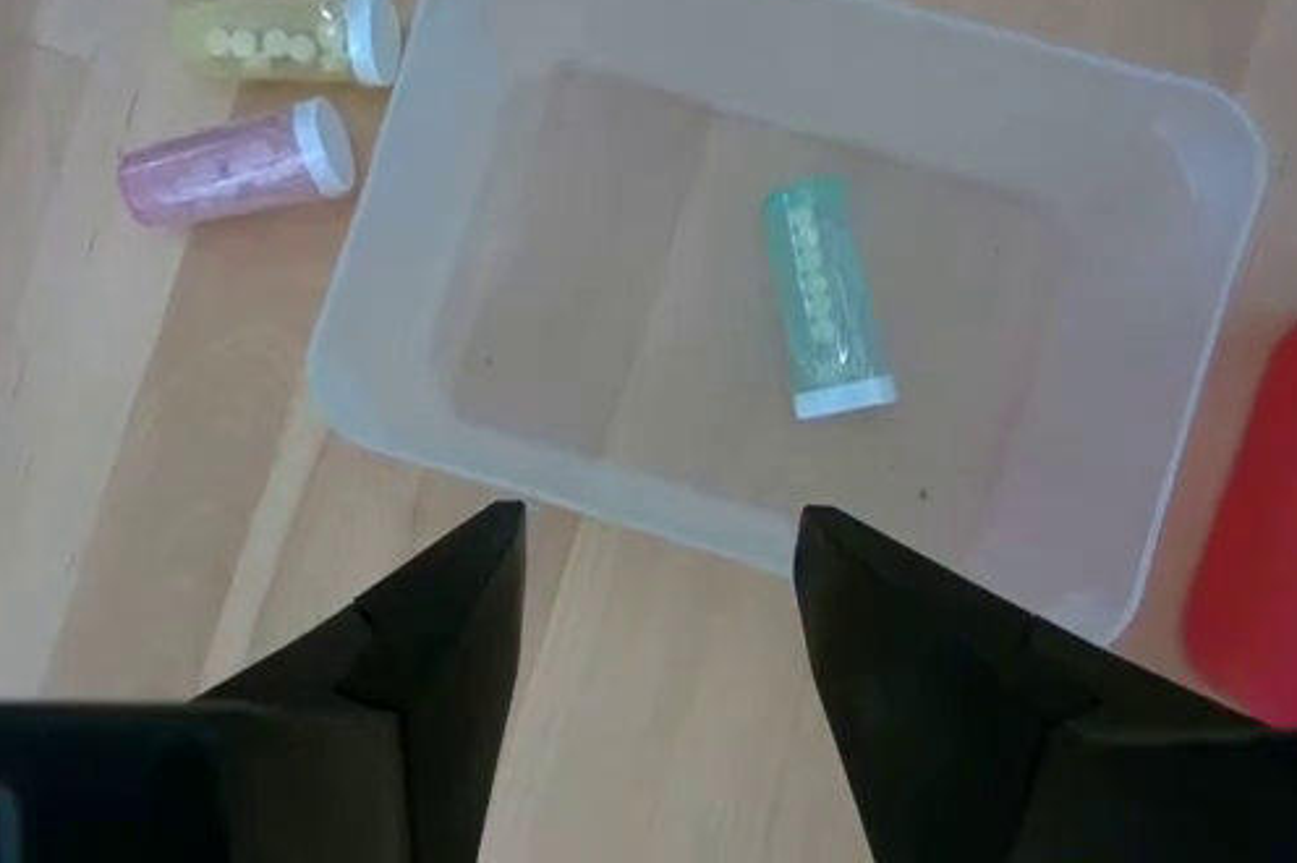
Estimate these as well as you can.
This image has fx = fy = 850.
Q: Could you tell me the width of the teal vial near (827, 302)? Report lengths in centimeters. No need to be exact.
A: Maybe 2 cm.
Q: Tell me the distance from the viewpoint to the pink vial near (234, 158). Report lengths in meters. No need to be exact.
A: About 0.24 m from the camera.
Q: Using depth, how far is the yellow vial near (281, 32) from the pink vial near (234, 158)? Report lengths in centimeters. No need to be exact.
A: Best guess: 4 cm.
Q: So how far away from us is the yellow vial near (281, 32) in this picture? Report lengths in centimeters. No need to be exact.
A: 25 cm from the camera.
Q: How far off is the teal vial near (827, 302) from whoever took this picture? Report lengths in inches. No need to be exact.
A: Around 9 in.
